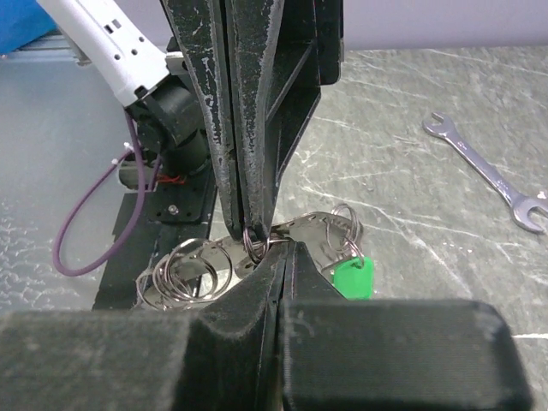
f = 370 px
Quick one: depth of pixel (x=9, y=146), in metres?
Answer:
Along the camera's viewing axis, pixel (x=9, y=146) is 0.617 m out.
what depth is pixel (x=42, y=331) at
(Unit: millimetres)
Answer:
From the viewpoint of this photo, pixel (x=42, y=331) is 34 mm away.
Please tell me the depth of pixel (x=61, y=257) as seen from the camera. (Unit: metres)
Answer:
Along the camera's viewing axis, pixel (x=61, y=257) is 0.491 m out.
